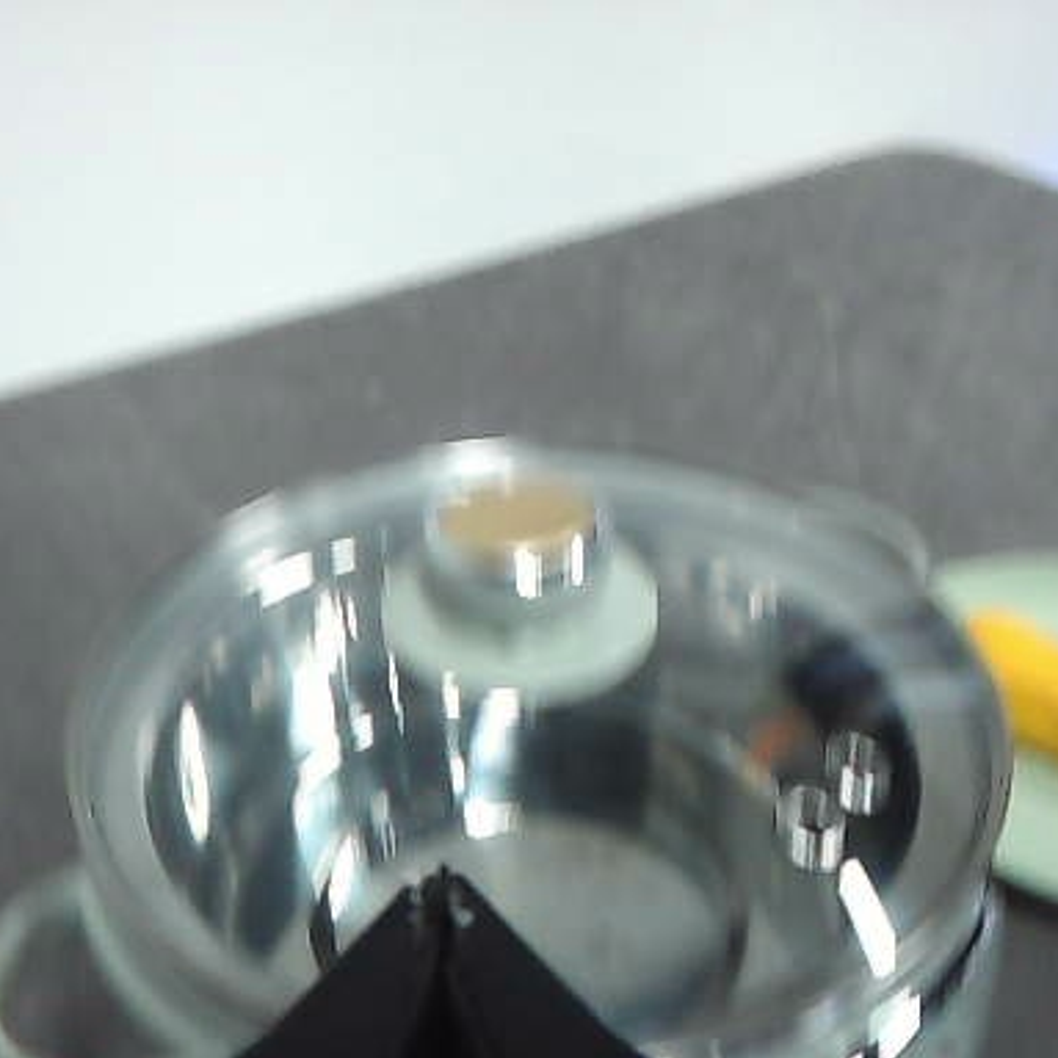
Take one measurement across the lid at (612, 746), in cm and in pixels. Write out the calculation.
Real span ≈ 23.4 cm
Endpoints: (75, 713), (1007, 771)
Apparent span = sqrt((1007 - 75)^2 + (771 - 713)^2) = 934 px
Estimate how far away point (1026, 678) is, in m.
0.485
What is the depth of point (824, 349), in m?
0.739
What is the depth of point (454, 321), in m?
0.802
